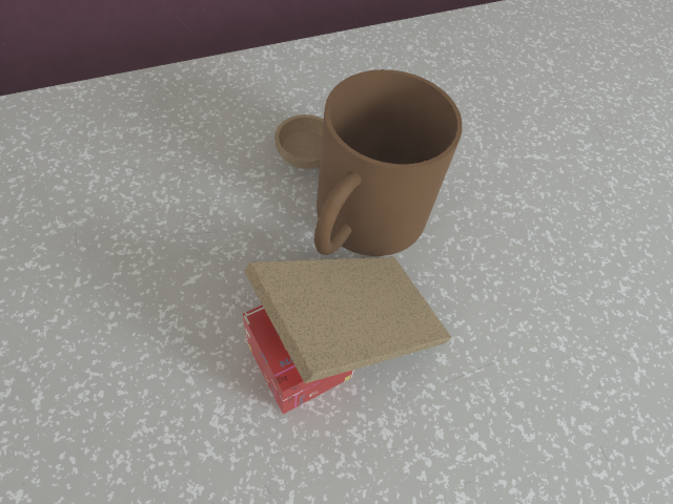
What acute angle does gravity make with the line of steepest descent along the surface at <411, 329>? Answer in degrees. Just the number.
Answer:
56
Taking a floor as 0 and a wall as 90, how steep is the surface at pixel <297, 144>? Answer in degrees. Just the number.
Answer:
0
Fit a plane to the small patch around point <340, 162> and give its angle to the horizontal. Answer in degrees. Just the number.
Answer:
90
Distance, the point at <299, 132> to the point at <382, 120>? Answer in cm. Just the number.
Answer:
8
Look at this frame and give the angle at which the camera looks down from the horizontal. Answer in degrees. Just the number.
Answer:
57
